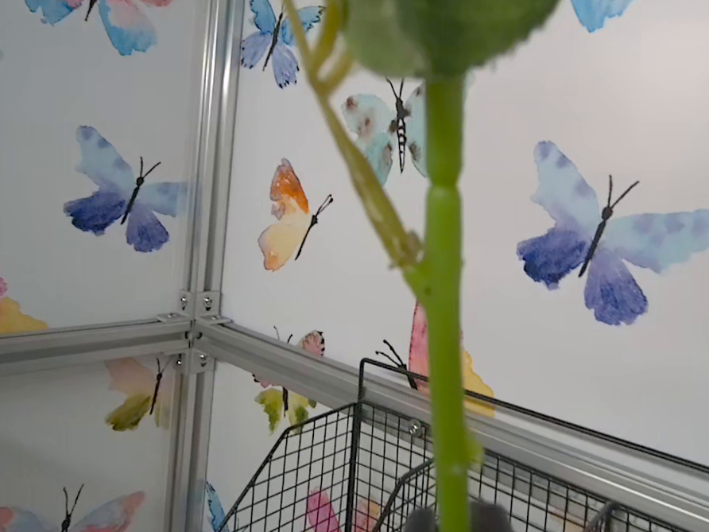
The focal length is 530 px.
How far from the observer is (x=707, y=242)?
0.306 m

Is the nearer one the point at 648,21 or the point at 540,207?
the point at 648,21

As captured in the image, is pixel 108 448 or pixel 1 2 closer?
pixel 1 2

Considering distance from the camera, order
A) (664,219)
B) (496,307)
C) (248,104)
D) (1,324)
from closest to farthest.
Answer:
(664,219), (496,307), (1,324), (248,104)

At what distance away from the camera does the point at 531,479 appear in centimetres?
35.3

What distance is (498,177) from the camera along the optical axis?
0.411 metres

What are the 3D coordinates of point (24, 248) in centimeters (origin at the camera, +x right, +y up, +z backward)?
(-30.4, 1.8, -56.5)

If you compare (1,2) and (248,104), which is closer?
(1,2)

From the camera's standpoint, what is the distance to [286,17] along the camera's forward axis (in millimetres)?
582

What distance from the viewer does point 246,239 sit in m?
0.633

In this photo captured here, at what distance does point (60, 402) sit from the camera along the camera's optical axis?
1.989ft

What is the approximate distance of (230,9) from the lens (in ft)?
2.060

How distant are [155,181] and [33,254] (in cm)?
13.0

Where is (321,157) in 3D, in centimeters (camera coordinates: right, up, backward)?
(-2.8, 10.4, -55.1)

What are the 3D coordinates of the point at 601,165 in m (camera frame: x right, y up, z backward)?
(0.177, 0.067, -0.353)

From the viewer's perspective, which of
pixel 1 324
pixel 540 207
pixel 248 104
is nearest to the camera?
pixel 540 207

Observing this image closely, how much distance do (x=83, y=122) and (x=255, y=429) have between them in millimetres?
345

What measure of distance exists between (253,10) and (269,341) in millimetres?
345

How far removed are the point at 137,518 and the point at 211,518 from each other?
0.079 m

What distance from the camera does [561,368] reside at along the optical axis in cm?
37.7

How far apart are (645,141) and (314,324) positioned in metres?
0.353

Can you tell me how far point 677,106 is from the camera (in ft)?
1.037

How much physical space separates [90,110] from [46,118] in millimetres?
38
